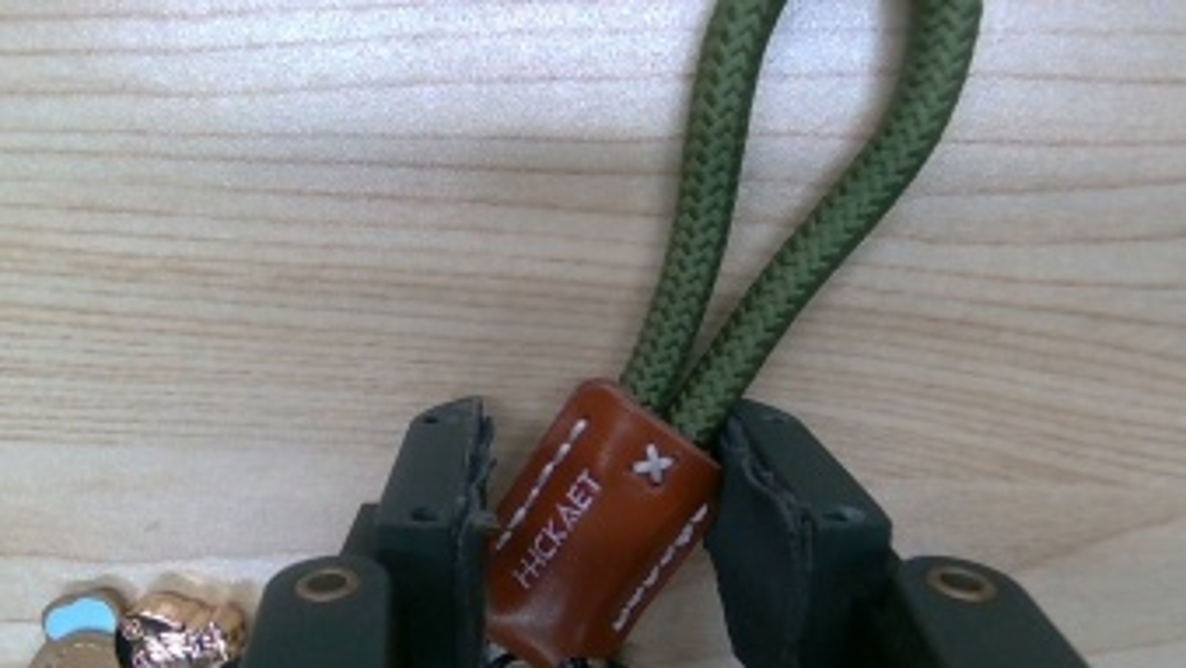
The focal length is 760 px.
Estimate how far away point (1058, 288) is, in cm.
10.1
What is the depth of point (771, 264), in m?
0.084
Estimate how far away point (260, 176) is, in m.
0.099
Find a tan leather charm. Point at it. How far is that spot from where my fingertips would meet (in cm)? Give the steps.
Where the fingertips would meet: pixel (596, 477), depth ≈ 11.2 cm
Tan leather charm: pixel (606, 505), depth ≈ 8.5 cm
Ahead = object depth - fingertip depth = 8.5 - 11.2 = -2.7 cm
Right of the fingertips ≈ -0.1 cm
Down from the fingertips ≈ 0.1 cm
Straight-line distance = √(ahead² + right² + down²) = √((-2.7)² + (-0.1)² + 0.1²) = 2.7 cm
